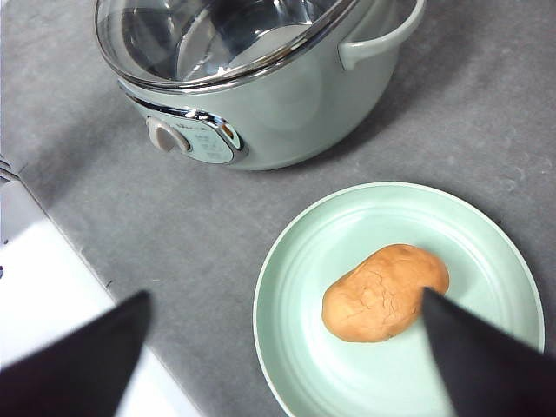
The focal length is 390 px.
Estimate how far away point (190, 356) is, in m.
0.339
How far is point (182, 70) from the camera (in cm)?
40.3
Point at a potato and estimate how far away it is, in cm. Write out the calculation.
Location: (371, 304)
Edge pixels: (332, 333), (435, 257)
Apparent span = √((435 - 332)² + (333 - 257)²) = 128 px
True span ≈ 8.7 cm
Depth = focal length · true span / apparent span = 390 · 8.7 / 128 = 26.5 cm
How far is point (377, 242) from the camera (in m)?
0.322
